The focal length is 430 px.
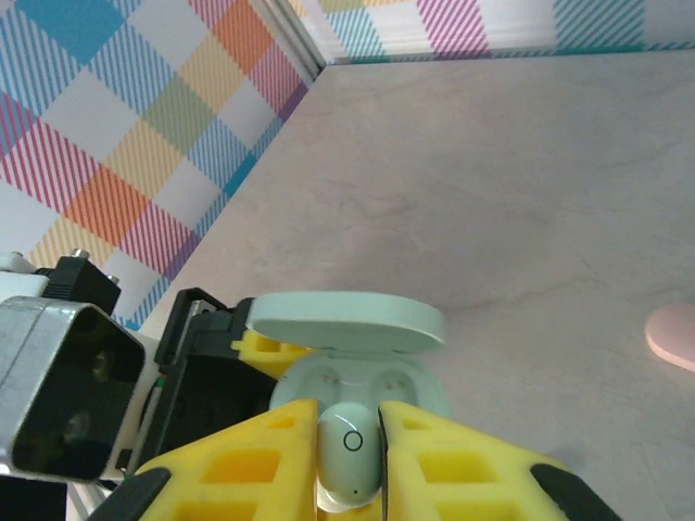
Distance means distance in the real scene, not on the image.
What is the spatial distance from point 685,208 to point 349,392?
362mm

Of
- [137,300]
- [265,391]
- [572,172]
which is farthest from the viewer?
[137,300]

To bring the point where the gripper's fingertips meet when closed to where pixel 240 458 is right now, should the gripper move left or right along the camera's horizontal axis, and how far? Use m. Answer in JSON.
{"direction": "left", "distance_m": 0.018}

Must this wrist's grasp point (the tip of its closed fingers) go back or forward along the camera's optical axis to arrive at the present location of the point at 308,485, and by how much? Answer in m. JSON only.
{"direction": "back", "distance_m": 0.025}

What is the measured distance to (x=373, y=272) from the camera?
47.1cm

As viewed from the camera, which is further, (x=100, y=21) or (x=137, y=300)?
(x=137, y=300)

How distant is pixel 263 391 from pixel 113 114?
0.555m

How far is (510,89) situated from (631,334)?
322 mm

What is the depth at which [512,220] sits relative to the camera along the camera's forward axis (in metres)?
0.419

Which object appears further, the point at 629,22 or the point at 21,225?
the point at 21,225

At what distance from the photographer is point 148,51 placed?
596 mm

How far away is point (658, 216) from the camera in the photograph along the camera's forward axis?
13.93 inches

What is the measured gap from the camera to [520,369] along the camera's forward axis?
34.7cm

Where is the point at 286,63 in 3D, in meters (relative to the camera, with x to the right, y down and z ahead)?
(-0.101, -0.357, 0.763)

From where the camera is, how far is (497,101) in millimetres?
509

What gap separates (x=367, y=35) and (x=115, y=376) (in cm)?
67.7

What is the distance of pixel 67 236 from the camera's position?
0.582 m

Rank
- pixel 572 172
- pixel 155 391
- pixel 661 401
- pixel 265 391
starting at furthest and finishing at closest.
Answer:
pixel 572 172
pixel 661 401
pixel 265 391
pixel 155 391

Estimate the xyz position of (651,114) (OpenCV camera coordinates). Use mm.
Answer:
(295, -141, 404)

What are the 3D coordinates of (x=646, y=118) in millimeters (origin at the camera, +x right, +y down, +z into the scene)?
(291, -137, 403)

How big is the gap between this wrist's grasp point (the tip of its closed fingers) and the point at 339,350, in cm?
4.6

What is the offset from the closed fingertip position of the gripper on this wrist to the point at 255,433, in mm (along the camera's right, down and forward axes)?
(-17, -5, -19)

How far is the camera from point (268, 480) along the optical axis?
0.071 m

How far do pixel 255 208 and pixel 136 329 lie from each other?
28.3cm

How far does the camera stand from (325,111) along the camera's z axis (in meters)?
0.679

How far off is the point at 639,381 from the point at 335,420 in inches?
12.22

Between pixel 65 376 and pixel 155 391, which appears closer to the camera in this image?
pixel 65 376
